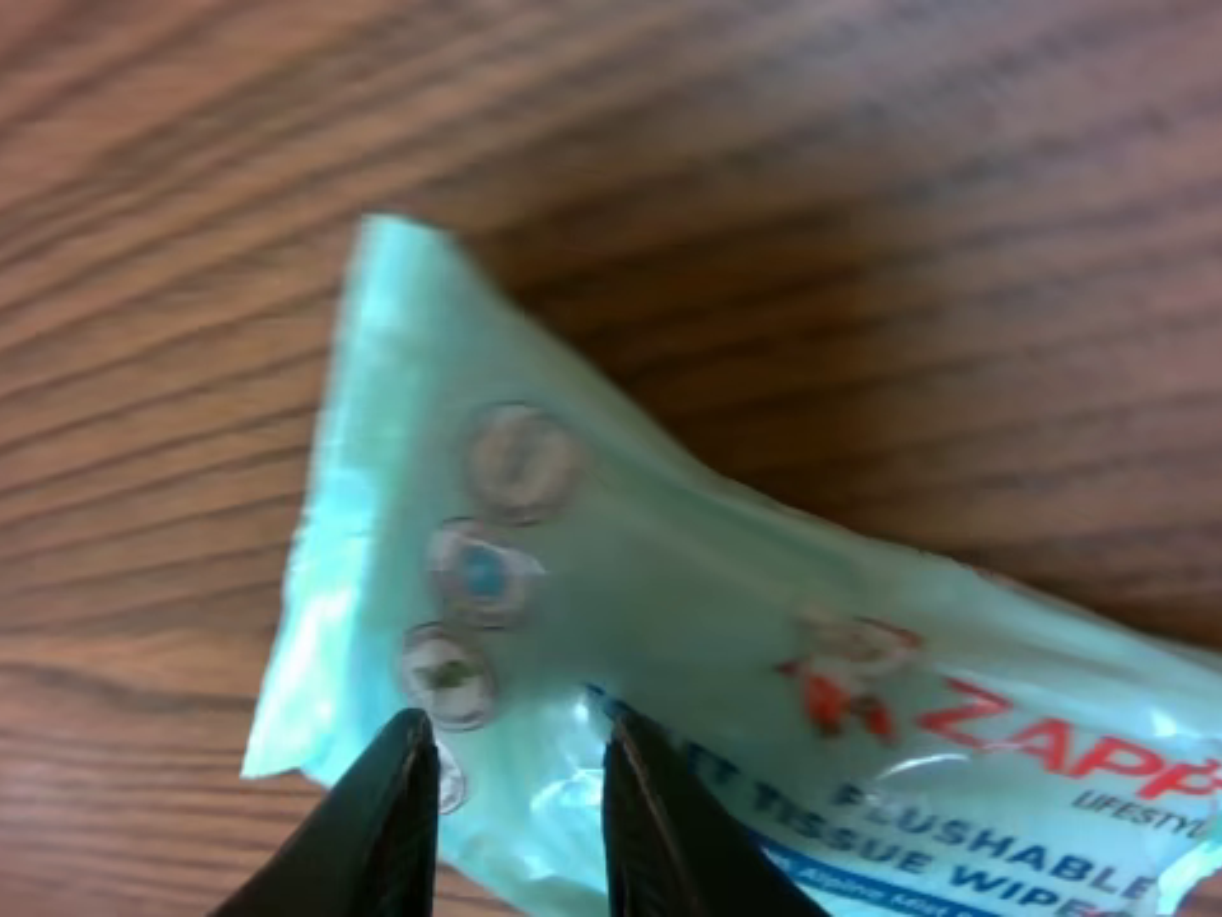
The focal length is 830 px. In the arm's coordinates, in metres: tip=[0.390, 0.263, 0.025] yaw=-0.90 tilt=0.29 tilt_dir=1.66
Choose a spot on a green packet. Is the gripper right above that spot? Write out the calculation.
Green packet: pixel (978, 760)
Where the gripper would land: (529, 725)
Error right in the picture ≈ 0.050 m
Error up in the picture ≈ 0.002 m
Picture right, in the arm's axes = (cos(yaw), sin(yaw)) = (cos(-0.90), sin(-0.90)) = (0.622, -0.783)
Picture up, in the arm's axes = (-sin(yaw), cos(yaw)) = (0.783, 0.622)
Move = error right × picture right + error up × picture up = 0.050 × (0.622, -0.783) + 0.002 × (0.783, 0.622) = (0.033, -0.038) m
Goal = tip + move = (0.390, 0.263) + (0.033, -0.038) = (0.423, 0.225) m
Distance to move = √(0.033² + (-0.038)²) = 0.050 m
Lined up (within 0.02 m)? 0.050 ≥ 0.02, so no
